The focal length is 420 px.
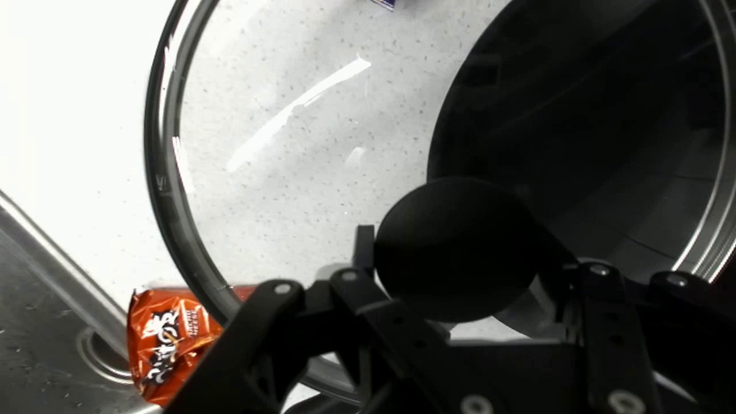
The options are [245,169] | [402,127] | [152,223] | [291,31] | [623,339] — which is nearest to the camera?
[623,339]

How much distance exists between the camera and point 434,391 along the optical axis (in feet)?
0.239

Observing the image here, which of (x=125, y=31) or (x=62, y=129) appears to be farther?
(x=62, y=129)

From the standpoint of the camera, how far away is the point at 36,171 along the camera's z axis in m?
0.344

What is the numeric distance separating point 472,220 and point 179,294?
31.7cm

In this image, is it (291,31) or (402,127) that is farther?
(402,127)

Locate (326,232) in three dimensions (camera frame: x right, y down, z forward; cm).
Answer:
(-3.8, 2.6, 35.2)

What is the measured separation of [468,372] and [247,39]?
10.84 inches

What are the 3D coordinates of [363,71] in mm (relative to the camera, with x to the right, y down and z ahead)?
(-6, -92, 293)

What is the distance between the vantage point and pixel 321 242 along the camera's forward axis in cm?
35.7

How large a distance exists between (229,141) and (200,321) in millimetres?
159

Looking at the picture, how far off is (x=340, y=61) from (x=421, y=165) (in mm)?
96

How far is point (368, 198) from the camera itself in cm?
33.5

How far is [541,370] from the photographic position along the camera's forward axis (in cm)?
8.5

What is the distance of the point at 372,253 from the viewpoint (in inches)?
5.59

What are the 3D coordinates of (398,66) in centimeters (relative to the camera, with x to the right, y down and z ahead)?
(1.8, -9.3, 29.0)

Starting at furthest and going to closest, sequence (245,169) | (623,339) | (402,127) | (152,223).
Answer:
(152,223), (245,169), (402,127), (623,339)

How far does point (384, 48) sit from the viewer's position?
0.286 m

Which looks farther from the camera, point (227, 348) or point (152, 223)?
point (152, 223)

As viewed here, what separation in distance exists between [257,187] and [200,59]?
0.336ft

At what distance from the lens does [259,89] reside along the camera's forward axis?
30.3 centimetres

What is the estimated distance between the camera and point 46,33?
11.61 inches

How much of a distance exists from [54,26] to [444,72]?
273 mm
